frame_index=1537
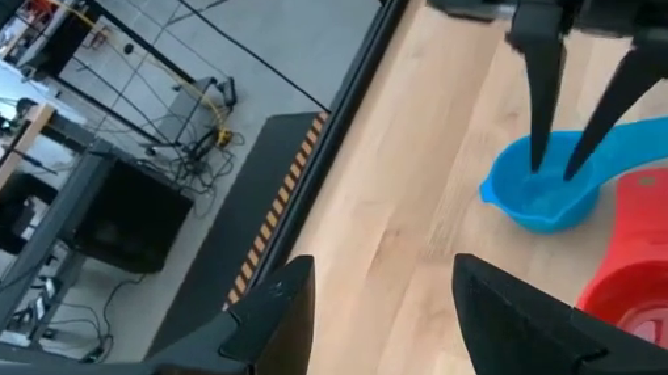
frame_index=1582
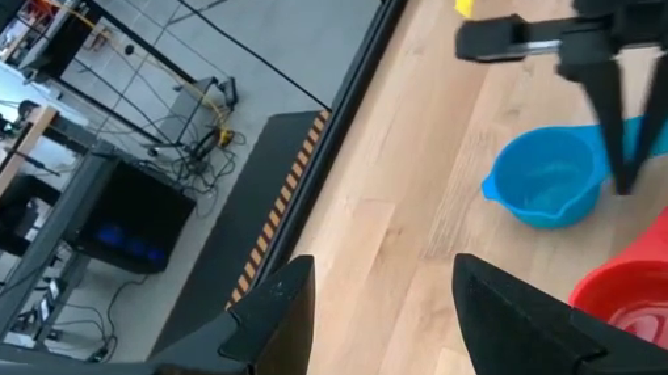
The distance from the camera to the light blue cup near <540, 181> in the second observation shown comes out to 330 mm.
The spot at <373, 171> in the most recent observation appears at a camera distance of 463 mm.
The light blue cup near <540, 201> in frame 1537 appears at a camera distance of 328 mm.
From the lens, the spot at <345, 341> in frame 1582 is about 376 mm away.
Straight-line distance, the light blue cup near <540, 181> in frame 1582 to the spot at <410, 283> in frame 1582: 135 mm.
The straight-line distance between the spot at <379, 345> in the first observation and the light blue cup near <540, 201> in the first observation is 175 mm.
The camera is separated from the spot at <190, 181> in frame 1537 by 2664 mm.
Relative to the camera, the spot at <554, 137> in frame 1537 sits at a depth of 306 mm.
